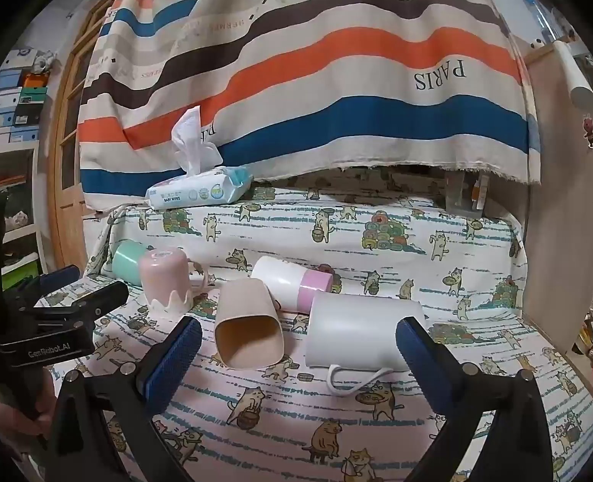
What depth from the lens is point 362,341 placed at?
7.43 inches

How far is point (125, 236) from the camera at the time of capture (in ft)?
1.534

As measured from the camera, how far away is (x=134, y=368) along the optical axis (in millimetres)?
60

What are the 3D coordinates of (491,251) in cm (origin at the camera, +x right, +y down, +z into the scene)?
(35.3, 1.5, 31.9)

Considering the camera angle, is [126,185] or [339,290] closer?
[339,290]

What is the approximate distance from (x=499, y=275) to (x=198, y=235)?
1.920 ft

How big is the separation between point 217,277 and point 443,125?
488 millimetres

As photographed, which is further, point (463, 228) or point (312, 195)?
point (312, 195)

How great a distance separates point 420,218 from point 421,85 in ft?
0.803

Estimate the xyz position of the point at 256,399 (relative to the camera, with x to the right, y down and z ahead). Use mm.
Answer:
(-38, 146, 180)

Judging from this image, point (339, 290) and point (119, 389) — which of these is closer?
point (119, 389)

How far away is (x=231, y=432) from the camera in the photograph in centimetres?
14.0

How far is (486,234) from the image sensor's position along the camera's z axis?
31.6 cm

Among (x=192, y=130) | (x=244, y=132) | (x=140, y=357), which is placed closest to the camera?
(x=140, y=357)

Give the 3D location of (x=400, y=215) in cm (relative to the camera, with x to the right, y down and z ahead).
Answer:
(16.4, -4.1, 34.7)

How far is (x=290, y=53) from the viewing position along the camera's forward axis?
0.335 m

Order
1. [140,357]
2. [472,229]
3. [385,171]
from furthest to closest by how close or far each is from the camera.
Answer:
[385,171] > [472,229] > [140,357]

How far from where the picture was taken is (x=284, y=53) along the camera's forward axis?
13.31 inches

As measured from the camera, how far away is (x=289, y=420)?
0.157 m

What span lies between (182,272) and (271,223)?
0.162 meters

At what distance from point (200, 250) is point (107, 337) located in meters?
0.236

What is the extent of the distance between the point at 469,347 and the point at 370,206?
0.875 feet

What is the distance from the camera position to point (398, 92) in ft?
0.974
